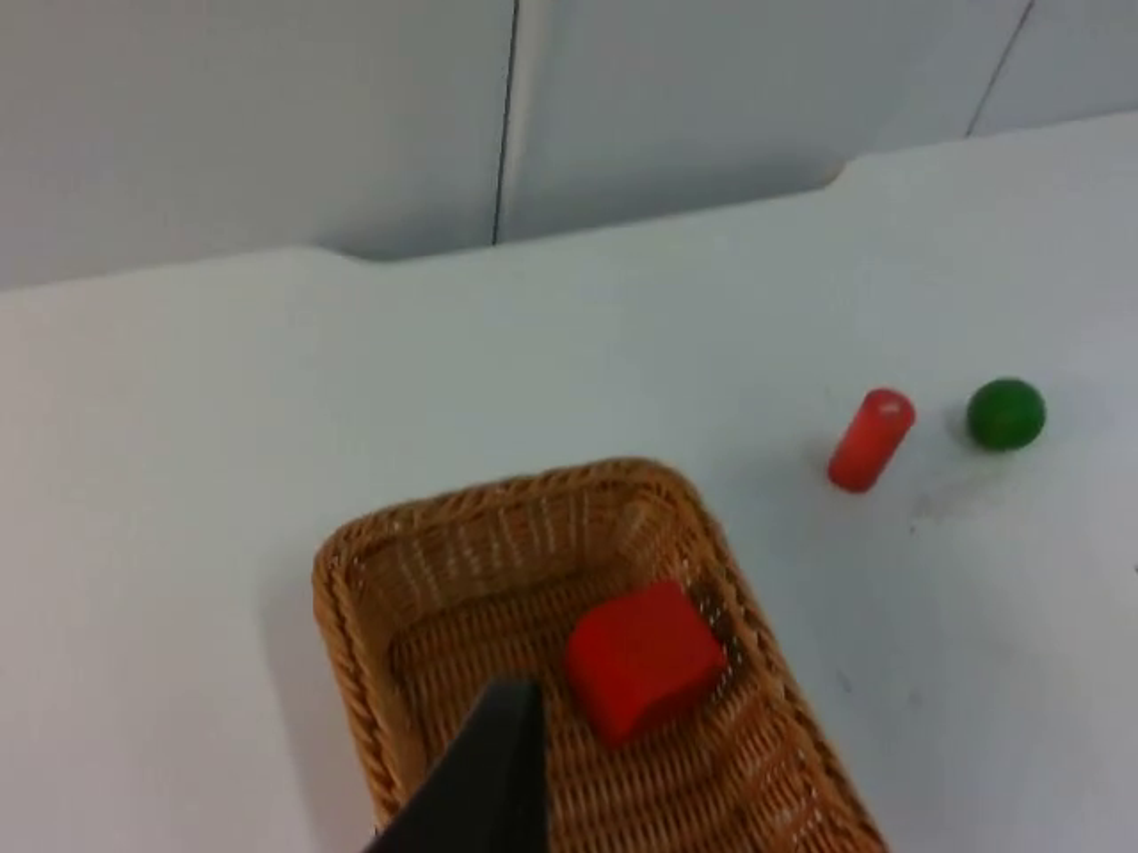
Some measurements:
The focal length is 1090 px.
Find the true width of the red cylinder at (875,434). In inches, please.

1.1in

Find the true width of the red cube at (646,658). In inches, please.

2.6in

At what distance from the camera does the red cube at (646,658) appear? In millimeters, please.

472mm

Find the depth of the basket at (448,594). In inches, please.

20.9in

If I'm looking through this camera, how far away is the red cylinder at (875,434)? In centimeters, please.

60.0cm

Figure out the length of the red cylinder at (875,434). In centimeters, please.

6.6cm

